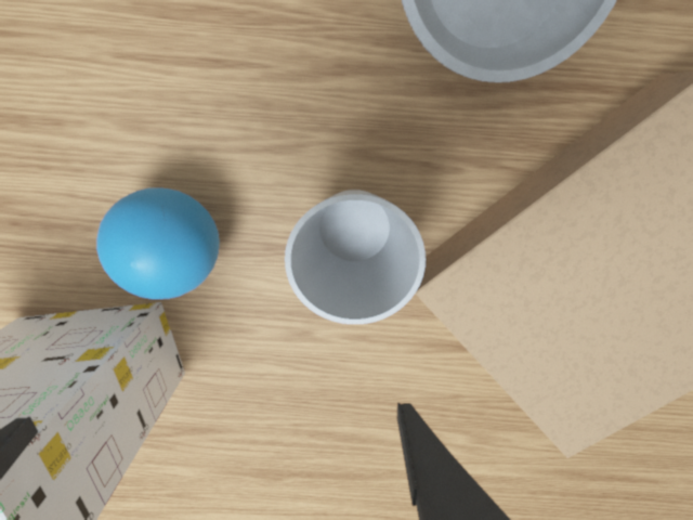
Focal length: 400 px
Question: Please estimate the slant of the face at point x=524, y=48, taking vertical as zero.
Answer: 45°.

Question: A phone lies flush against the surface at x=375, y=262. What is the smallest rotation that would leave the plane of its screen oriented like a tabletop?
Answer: 79°.

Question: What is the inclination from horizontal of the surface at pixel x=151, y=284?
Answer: 25°.

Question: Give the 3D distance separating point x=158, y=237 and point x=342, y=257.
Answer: 0.099 m.

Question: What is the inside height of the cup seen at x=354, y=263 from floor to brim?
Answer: 0.051 m.

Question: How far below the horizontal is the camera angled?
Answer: 68°.

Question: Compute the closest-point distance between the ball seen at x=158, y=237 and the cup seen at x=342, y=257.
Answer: 0.043 m.

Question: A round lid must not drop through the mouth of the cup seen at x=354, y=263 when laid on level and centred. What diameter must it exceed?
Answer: 0.058 m.

